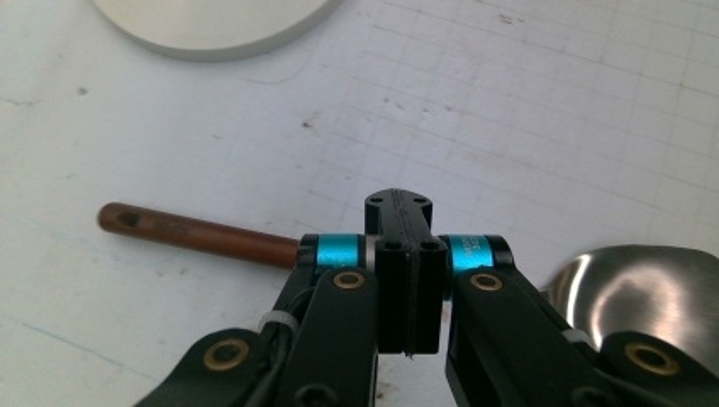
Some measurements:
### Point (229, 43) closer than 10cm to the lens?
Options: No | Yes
No

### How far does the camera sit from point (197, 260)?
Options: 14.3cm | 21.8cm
21.8cm

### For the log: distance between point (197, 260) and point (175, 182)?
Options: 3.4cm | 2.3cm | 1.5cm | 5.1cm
5.1cm

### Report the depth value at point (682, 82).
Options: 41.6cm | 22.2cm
22.2cm

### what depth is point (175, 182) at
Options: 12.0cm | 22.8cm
22.8cm

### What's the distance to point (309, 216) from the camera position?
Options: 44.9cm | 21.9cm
21.9cm

